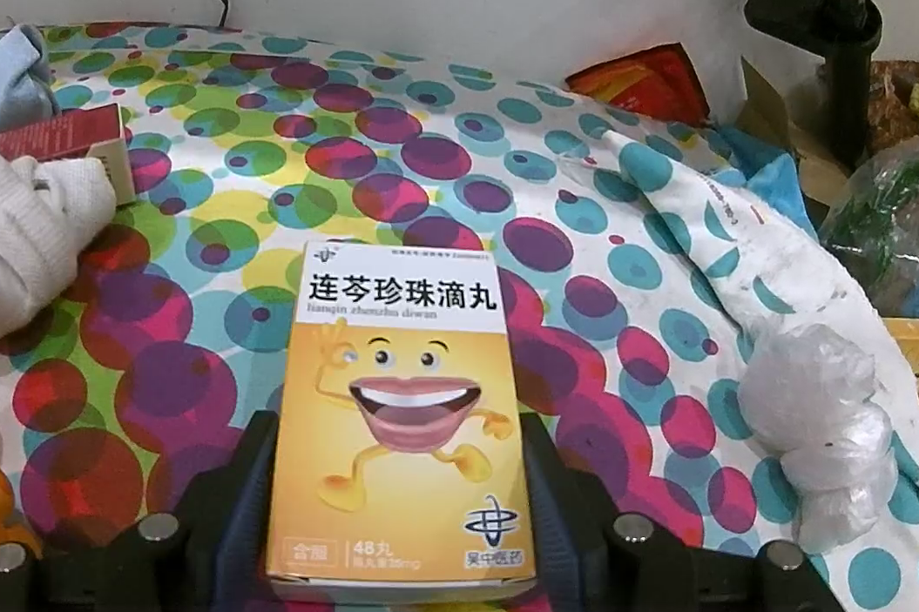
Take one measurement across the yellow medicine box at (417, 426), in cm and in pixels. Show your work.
True size ≈ 5.1 cm
Endpoints: (280, 418), (519, 433)
Size in pixels = √((519 - 280)² + (433 - 418)²) = 239 px
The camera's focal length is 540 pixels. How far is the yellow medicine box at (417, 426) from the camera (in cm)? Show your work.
Depth = focal length · true size / size in pixels = 540 · 5.1 / 239 = 11.5 cm
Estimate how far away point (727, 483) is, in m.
0.14
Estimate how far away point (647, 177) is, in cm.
21.0
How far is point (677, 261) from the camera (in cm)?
20.5
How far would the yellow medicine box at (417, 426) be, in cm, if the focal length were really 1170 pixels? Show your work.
Depth = focal length · true size / size in pixels = 1170 · 5.1 / 239 = 25.0 cm
